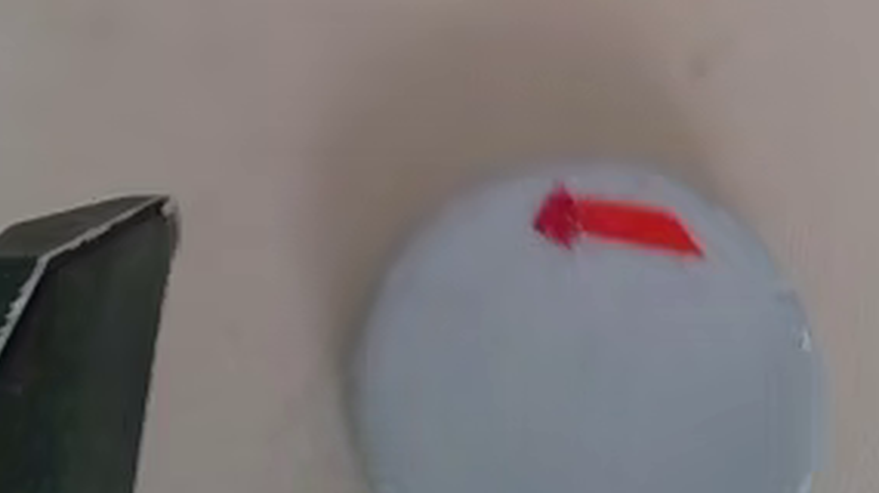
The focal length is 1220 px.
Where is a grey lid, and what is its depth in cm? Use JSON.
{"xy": [584, 402], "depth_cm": 13.7}
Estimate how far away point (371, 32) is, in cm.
17.0
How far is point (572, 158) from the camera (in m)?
0.163
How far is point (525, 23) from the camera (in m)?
0.171
